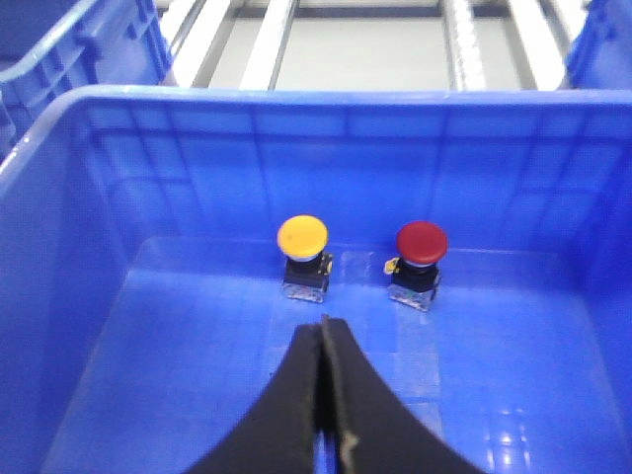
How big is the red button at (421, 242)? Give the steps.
Real size ≈ 3.6 cm
Opposite edges: (397, 242), (447, 242)
Size in pixels = 447 - 397 = 50 px
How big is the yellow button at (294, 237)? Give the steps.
Real size ≈ 3.6 cm
Opposite edges: (277, 237), (327, 237)
Size in pixels = 327 - 277 = 50 px
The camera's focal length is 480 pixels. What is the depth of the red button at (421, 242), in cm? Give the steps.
Depth = focal length * real size / size in pixels = 480 * 3.6 / 50 = 34.6 cm
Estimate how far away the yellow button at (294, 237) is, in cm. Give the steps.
Depth = focal length * real size / size in pixels = 480 * 3.6 / 50 = 34.6 cm
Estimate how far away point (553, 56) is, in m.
0.624
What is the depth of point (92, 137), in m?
0.365
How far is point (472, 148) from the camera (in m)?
0.344
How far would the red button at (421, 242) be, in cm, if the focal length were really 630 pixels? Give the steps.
Depth = focal length * real size / size in pixels = 630 * 3.6 / 50 = 45.4 cm
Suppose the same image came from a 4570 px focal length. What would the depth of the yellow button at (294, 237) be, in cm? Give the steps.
Depth = focal length * real size / size in pixels = 4570 * 3.6 / 50 = 329.0 cm
